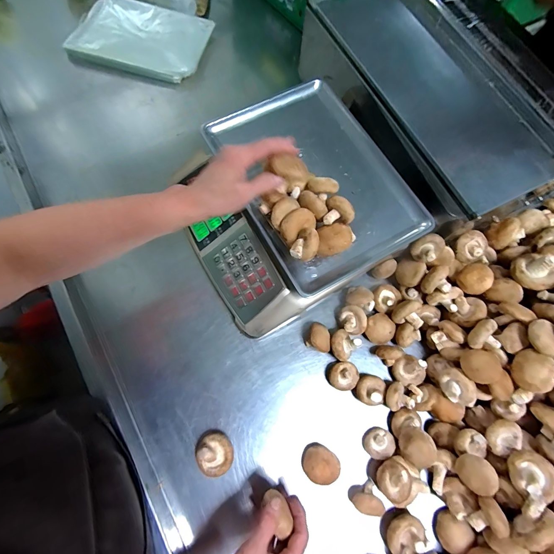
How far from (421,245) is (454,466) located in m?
0.315

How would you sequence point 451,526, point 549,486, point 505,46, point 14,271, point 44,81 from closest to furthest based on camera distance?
point 14,271, point 549,486, point 451,526, point 505,46, point 44,81

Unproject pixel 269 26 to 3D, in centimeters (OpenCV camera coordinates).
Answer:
(-2.1, -66.7, 81.6)

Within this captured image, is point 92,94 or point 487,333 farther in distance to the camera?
point 92,94

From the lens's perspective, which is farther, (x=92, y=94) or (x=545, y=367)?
(x=92, y=94)

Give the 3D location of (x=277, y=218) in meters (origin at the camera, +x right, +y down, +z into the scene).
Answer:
(0.001, -0.083, 0.438)

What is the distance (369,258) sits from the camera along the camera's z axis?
452 mm

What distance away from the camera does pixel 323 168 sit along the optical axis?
0.500 metres

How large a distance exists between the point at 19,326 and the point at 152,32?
3.472 ft

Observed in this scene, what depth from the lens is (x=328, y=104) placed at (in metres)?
0.548

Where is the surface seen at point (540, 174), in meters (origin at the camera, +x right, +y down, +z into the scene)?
(0.382, -0.149, 0.443)

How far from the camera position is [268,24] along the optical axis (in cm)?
81.5

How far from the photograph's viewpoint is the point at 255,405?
0.484 m

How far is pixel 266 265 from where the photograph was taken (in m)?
0.482

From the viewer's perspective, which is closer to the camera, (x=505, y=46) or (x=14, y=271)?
(x=14, y=271)

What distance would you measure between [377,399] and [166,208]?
39.1 cm

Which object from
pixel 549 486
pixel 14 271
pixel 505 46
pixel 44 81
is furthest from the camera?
pixel 44 81

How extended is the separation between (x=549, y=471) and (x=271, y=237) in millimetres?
469

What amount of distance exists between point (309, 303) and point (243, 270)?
118 millimetres

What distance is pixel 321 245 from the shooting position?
411mm

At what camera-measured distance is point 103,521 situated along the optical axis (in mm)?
307

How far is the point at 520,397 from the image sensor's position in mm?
428

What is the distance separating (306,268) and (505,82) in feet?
1.484
